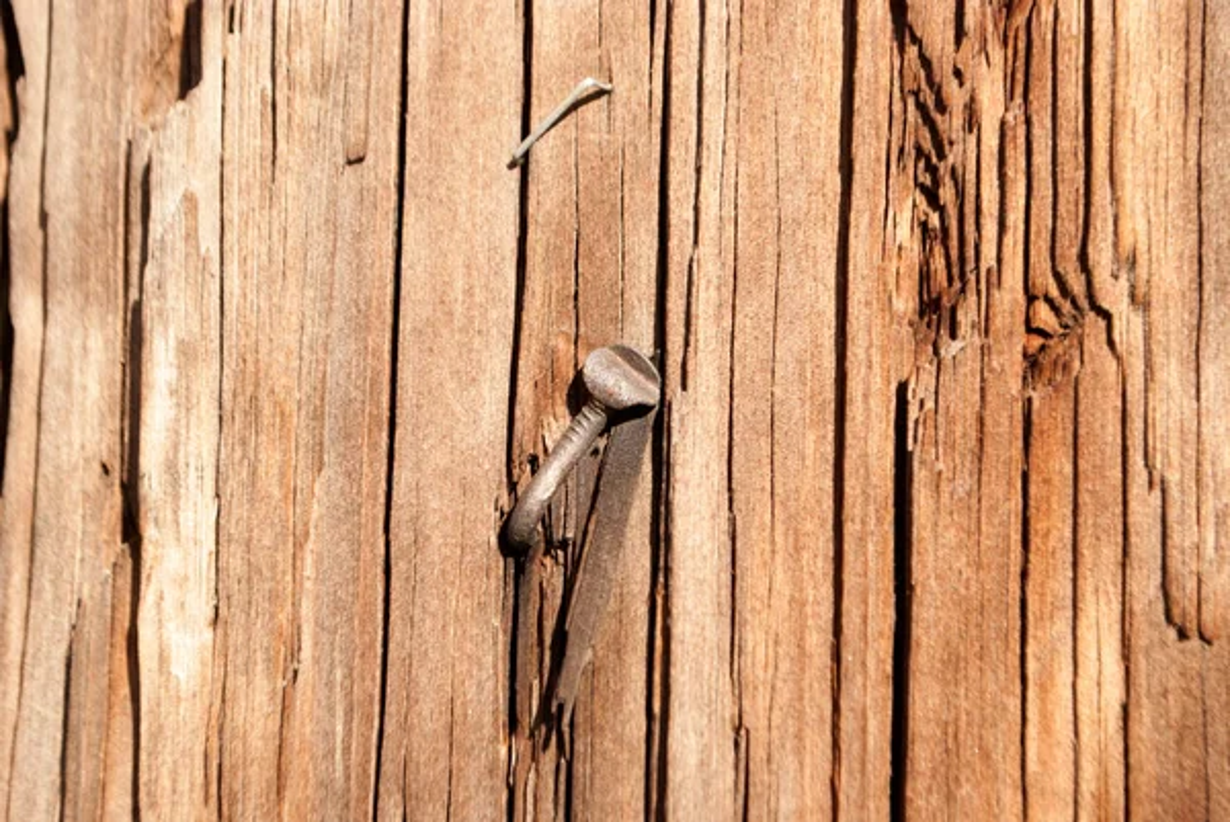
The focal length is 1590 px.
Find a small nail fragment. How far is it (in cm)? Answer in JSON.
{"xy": [560, 115], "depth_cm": 17.2}
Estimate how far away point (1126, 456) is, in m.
0.167
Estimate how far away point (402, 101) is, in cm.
17.1
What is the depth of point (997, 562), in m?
0.168
